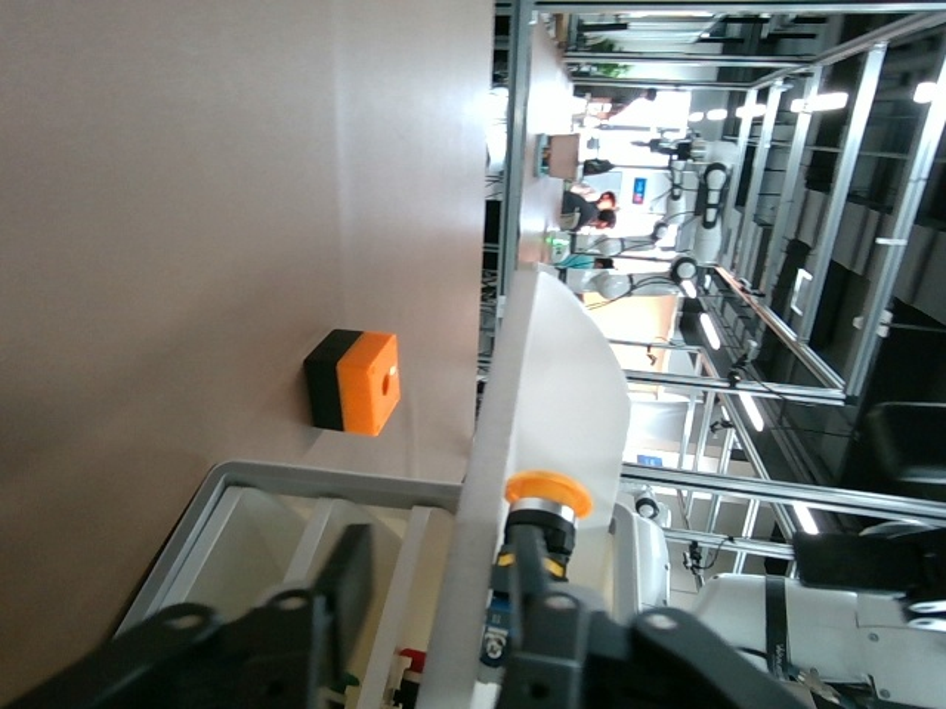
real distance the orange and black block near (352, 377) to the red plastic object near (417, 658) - 24.5 cm
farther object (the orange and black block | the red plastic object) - the orange and black block
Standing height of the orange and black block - 6.3 cm
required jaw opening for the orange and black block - 9.0 cm
